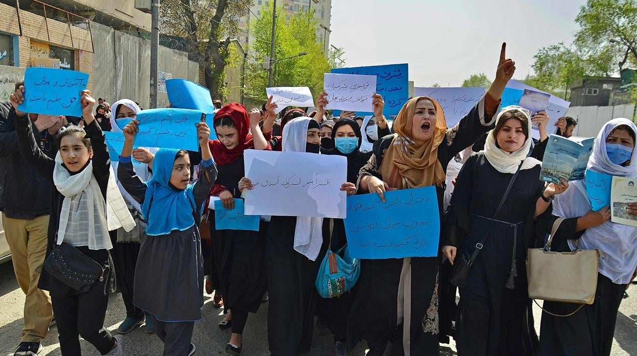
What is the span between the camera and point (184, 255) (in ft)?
9.21

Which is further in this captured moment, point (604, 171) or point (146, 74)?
point (146, 74)

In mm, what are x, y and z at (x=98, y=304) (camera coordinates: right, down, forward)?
(-1447, 833, 2807)

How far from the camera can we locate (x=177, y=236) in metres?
2.81

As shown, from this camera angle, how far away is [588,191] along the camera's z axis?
9.05ft

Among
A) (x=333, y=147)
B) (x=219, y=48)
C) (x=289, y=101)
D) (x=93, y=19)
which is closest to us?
(x=333, y=147)

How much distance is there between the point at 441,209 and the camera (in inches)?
119

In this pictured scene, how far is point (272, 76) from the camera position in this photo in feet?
94.0

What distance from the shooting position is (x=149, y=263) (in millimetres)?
2785

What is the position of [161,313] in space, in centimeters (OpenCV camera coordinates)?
(-102, 88, 276)

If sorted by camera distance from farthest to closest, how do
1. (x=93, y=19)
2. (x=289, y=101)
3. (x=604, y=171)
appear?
(x=93, y=19)
(x=289, y=101)
(x=604, y=171)

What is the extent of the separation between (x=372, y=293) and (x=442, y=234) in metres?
0.65

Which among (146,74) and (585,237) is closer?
(585,237)

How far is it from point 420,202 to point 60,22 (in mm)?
13175

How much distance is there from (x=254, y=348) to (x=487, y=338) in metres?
1.76

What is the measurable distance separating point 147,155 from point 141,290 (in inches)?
35.9

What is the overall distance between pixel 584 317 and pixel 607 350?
1.29 feet

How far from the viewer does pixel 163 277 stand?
276cm

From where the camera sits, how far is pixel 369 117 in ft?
17.2

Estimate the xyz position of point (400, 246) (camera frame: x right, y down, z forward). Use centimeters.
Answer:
(55, 46, 287)

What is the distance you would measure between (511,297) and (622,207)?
89 centimetres

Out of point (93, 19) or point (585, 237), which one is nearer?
point (585, 237)

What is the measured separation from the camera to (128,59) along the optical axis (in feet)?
51.5
